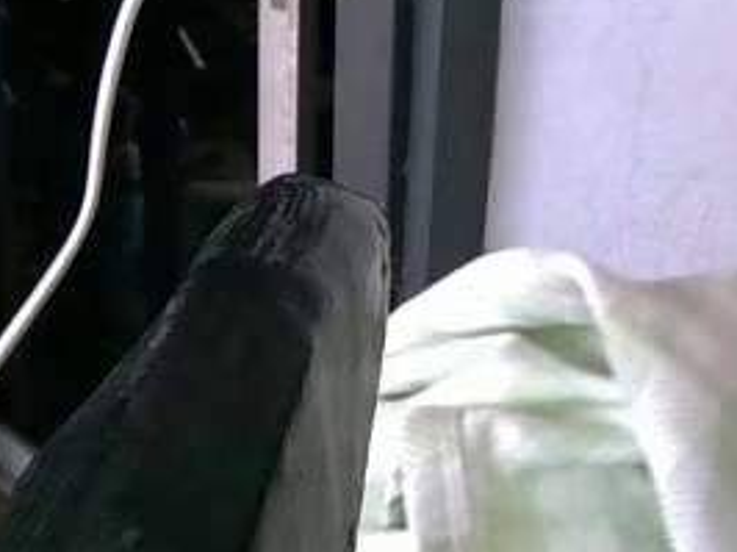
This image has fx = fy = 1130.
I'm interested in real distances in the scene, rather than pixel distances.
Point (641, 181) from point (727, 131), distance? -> Somewhere around 6.4 centimetres.
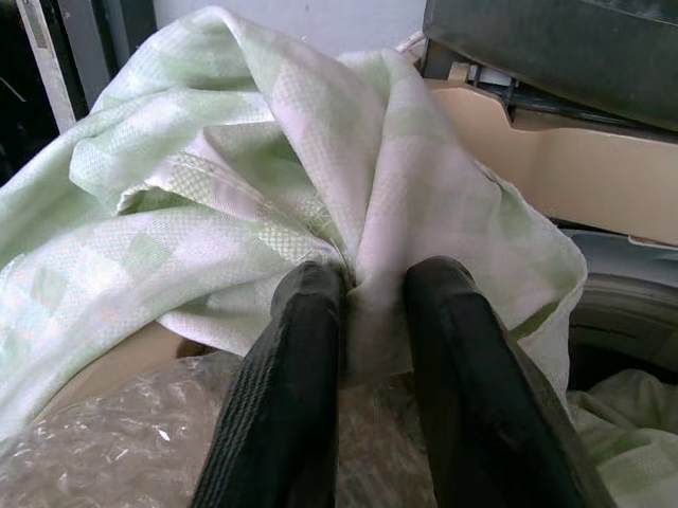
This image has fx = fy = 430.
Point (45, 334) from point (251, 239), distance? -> Somewhere around 8.2 centimetres.
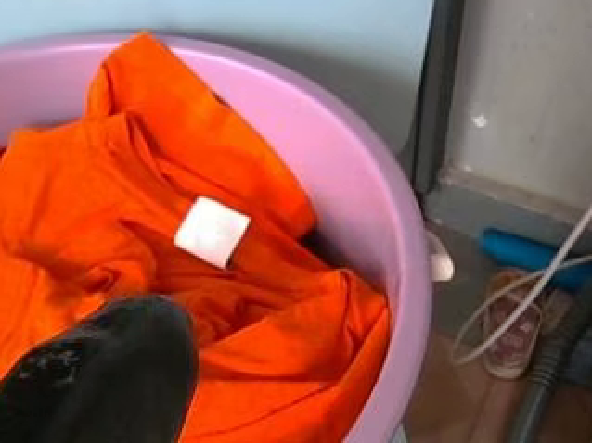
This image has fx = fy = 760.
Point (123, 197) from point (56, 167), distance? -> Somewhere around 4.2 centimetres.
